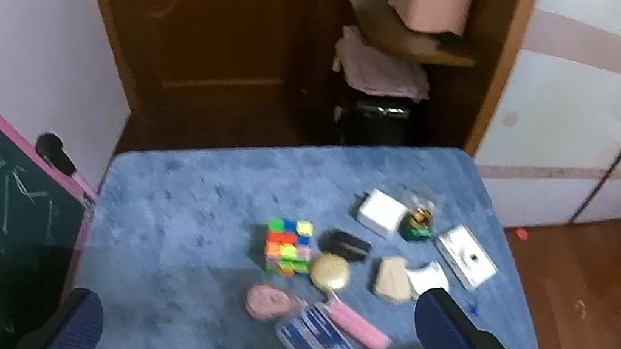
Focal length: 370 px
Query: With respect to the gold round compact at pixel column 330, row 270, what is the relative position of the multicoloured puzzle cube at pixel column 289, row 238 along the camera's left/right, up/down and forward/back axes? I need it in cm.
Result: 5.3 to the left; 4.4 up; 0.7 back
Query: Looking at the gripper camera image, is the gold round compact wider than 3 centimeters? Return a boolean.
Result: True
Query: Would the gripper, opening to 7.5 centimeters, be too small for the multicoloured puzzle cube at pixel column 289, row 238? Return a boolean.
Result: False
